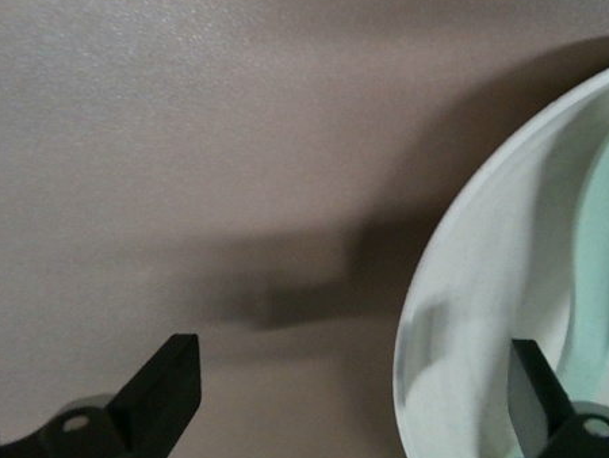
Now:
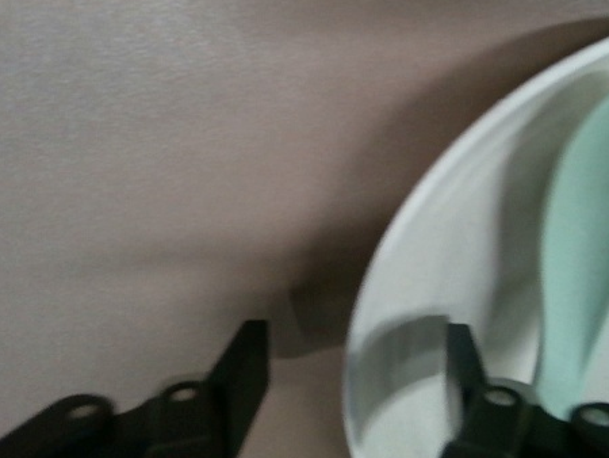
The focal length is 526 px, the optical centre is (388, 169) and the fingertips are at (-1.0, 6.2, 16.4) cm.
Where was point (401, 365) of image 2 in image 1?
[439, 340]
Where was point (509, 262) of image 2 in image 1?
[540, 250]
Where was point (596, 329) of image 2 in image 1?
out of view
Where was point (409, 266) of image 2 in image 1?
[452, 249]
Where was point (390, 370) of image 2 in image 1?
[430, 340]
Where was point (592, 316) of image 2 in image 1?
out of view
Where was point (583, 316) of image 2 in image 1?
out of view
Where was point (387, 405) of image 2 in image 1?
[426, 370]
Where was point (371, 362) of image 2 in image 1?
[415, 333]
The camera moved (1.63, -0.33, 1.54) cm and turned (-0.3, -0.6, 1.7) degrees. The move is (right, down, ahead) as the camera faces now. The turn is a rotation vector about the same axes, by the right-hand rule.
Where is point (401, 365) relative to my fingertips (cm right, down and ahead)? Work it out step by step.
Same point in image 1: (439, 340)
Lens distortion: small
Without the rotation = (439, 340) rotated by (0.3, 0.6, -1.7) degrees = (449, 335)
Disparity in x = 449 − 401 = 48 px
Pixels from centre = 449 − 388 = 61 px
Depth = (focal length × move right − pixels from centre × move ahead) ÷ disparity = (526 × 1.63 − 61 × 1.54) ÷ 48 = (857.38 − 93.94) ÷ 48 = 763.44 ÷ 48 = 15.9 cm
Right of the camera = (x − centre x) × depth ÷ focal length = (401 − 388) × 15.9 ÷ 526 = 0.4 cm
Down from the camera = (y − centre y) × depth ÷ focal length = (365 − 169) × 15.9 ÷ 526 = 5.9 cm
From the fingertips = (right, down, depth) − fingertips = (0.4, 5.9, 15.9) − (-1.0, 6.2, 16.4) = (1.4, -0.3, -0.5) cm
Is that point where the fingertips would close? yes
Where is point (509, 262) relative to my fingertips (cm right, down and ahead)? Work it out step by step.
Same point in image 1: (540, 250)
Lens distortion: small
Without the rotation = (540, 250) rotated by (0.3, 0.6, -1.7) degrees = (548, 243)
Disparity in x = 548 − 509 = 39 px
Pixels from centre = 548 − 388 = 160 px
Depth = (focal length × move right − pixels from centre × move ahead) ÷ disparity = (526 × 1.63 − 160 × 1.54) ÷ 39 = (857.38 − 246.4) ÷ 39 = 610.98 ÷ 39 = 15.7 cm
Right of the camera = (x − centre x) × depth ÷ focal length = (509 − 388) × 15.7 ÷ 526 = 3.6 cm
Down from the camera = (y − centre y) × depth ÷ focal length = (262 − 169) × 15.7 ÷ 526 = 2.8 cm
From the fingertips = (right, down, depth) − fingertips = (3.6, 2.8, 15.7) − (-1.0, 6.2, 16.4) = (4.6, -3.4, -0.7) cm
Is that point where the fingertips would close? no
